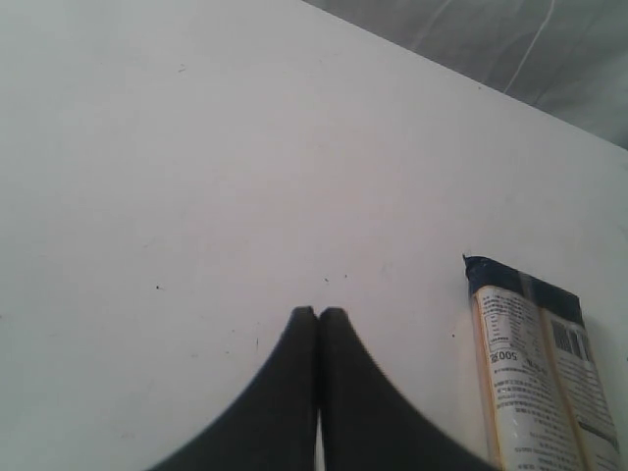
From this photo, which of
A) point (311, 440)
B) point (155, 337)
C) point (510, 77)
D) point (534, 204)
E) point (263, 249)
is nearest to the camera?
point (311, 440)

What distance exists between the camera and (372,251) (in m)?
0.350

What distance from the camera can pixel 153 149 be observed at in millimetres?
359

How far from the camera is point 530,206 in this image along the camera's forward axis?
46.4 centimetres

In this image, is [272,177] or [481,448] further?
[272,177]

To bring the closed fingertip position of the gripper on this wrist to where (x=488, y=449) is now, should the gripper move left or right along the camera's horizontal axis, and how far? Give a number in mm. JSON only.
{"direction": "right", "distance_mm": 93}

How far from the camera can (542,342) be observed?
303 millimetres

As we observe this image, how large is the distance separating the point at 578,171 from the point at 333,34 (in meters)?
0.337

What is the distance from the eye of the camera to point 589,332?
14.10 inches

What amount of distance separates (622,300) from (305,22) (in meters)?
0.474

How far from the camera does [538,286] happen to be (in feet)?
1.131

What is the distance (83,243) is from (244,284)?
9.5cm

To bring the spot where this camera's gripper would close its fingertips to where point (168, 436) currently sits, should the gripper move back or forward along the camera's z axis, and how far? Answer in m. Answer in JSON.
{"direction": "forward", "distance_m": 0.101}

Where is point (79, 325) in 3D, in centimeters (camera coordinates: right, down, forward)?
(-11.7, 5.6, 24.6)

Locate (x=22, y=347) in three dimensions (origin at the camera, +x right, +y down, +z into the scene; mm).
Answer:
(-137, 63, 230)

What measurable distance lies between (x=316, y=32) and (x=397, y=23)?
0.155 meters

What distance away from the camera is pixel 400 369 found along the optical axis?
0.284 metres

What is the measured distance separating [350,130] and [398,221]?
0.398 ft

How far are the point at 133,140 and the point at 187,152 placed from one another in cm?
3.9

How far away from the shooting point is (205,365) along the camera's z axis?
25.0 cm

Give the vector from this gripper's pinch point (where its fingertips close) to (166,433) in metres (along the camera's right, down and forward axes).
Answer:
(-0.068, 0.068, 0.102)

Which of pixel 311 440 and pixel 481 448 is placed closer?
pixel 311 440

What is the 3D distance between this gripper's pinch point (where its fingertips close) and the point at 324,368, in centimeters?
3.0

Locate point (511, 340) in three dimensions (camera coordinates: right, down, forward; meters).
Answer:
(0.119, 0.075, 0.290)

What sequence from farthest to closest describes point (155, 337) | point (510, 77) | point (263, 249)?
point (510, 77)
point (263, 249)
point (155, 337)

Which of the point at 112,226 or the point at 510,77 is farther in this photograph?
the point at 510,77

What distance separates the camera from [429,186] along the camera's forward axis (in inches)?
17.16
